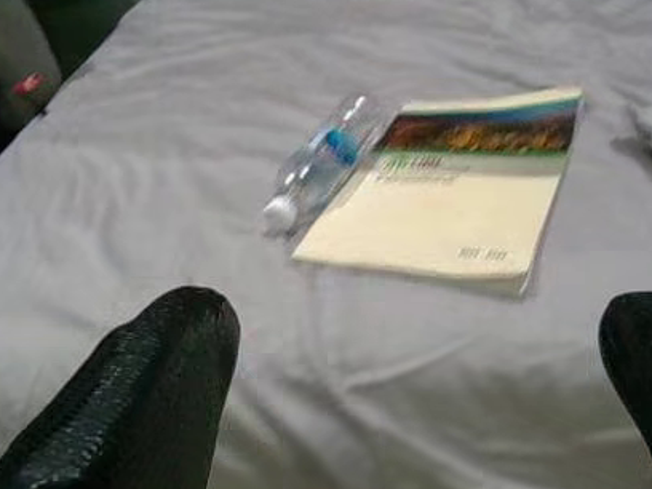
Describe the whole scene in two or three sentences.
A clear plastic bottle and a cream-coloured book or booklet lie side by side on a wrinkled grey cloth surface. Two dark gripper fingers reach in from the lower left and lower right. The picture is slightly blurry, with a dark area in the upper left corner.
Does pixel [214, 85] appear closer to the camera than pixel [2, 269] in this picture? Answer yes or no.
no
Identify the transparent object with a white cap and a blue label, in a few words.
A plastic bottle
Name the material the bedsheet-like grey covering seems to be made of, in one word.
Fabric
